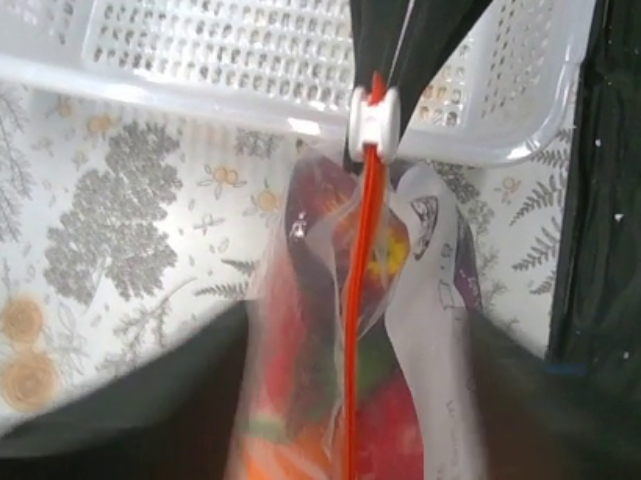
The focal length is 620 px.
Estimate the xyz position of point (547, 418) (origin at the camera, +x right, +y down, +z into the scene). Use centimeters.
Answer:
(3.0, 2.3, 7.8)

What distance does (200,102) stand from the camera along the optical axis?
0.317 m

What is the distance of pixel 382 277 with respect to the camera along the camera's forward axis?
163 mm

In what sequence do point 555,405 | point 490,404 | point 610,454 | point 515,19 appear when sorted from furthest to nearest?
point 515,19 > point 490,404 > point 555,405 > point 610,454

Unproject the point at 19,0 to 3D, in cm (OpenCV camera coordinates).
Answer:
(-18.3, -14.6, 38.4)

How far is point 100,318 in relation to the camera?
1.366 ft

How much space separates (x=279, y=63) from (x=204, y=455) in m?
0.361

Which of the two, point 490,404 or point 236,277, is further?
point 236,277

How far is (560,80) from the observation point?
303 mm

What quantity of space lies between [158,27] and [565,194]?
11.88 inches

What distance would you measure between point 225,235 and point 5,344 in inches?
6.47

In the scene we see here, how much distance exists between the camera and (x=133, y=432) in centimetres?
7.4

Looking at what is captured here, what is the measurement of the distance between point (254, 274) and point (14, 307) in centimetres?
16.3

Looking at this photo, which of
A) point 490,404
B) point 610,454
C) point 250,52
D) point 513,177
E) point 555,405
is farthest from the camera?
point 250,52

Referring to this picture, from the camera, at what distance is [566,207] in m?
0.397

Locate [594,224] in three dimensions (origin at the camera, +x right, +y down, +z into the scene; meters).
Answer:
(0.181, -0.010, 0.393)

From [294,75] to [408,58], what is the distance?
292mm

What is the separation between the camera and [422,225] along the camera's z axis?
17.5 cm

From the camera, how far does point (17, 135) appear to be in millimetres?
436

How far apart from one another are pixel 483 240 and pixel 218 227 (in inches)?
6.95

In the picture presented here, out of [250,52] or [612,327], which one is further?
[250,52]

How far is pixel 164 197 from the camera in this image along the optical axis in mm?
421

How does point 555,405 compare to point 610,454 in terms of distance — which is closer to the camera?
point 610,454
